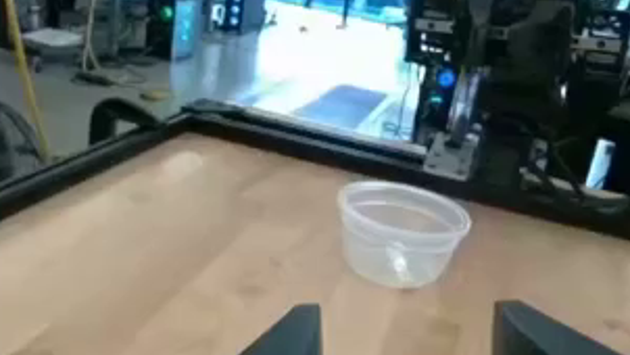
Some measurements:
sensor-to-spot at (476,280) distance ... 550 millimeters
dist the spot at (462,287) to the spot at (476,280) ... 20 millimeters
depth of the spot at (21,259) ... 464 millimeters
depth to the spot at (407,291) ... 514 millimeters
